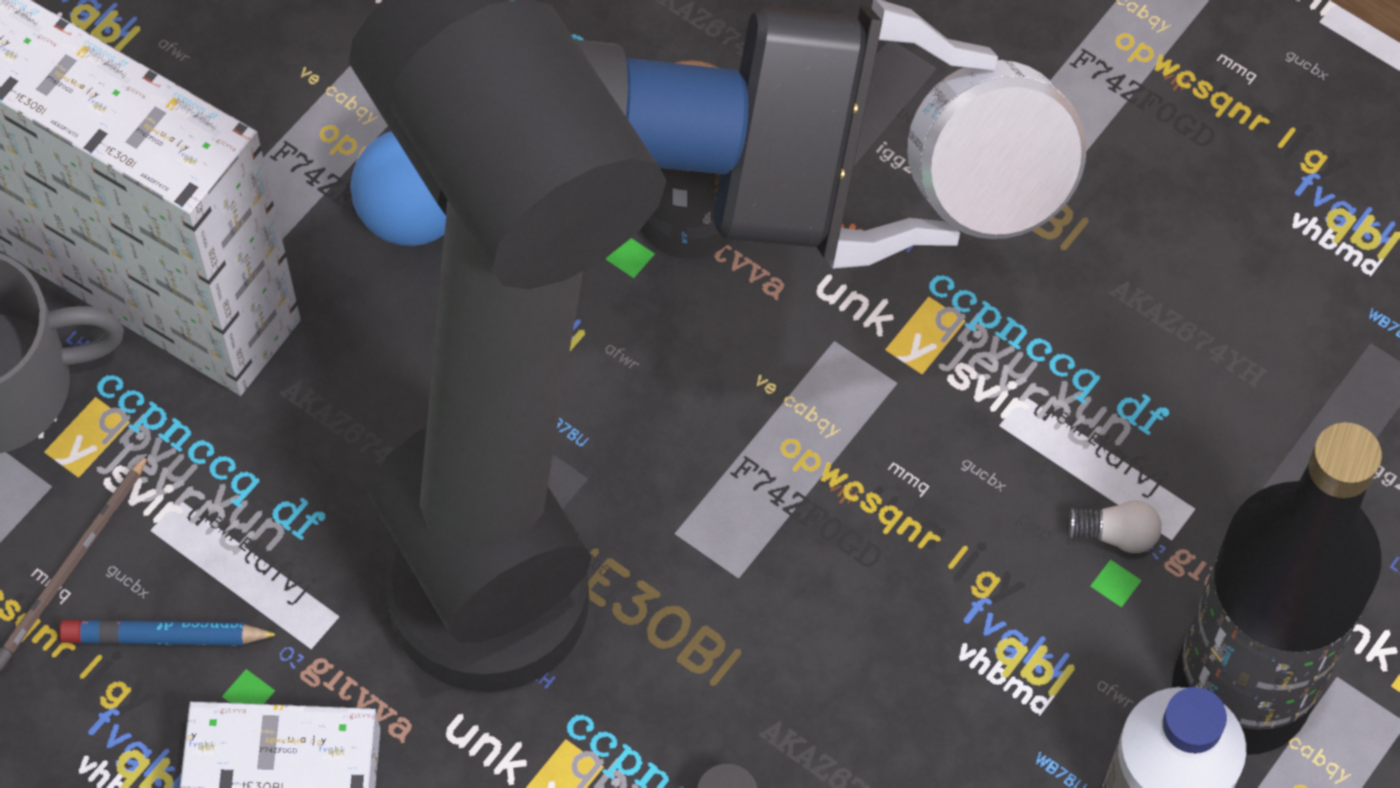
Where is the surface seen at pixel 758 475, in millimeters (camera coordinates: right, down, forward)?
(33, 45, 1768)

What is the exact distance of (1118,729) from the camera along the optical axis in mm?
1704

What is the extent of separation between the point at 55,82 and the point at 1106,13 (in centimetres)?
63.9

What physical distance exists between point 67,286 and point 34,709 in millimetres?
253

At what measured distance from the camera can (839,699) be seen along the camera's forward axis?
171.0 cm

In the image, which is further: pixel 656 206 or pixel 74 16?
pixel 74 16

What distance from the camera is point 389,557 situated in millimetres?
1711

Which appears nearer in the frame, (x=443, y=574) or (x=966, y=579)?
(x=443, y=574)

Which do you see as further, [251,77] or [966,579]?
[251,77]

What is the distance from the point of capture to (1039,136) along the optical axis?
157.0cm

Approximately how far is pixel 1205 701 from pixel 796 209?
314mm

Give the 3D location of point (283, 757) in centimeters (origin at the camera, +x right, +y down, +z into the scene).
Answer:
(-21.7, 19.0, 166.0)

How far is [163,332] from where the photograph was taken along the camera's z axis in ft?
5.824

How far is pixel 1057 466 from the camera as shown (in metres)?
1.772

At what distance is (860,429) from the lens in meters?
1.781

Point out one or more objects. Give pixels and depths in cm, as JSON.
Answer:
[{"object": "mug", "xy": [39, 354], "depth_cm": 172.2}, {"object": "bottle", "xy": [1178, 743], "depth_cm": 155.8}]

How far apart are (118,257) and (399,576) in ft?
0.755

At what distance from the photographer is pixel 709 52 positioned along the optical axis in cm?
188.9
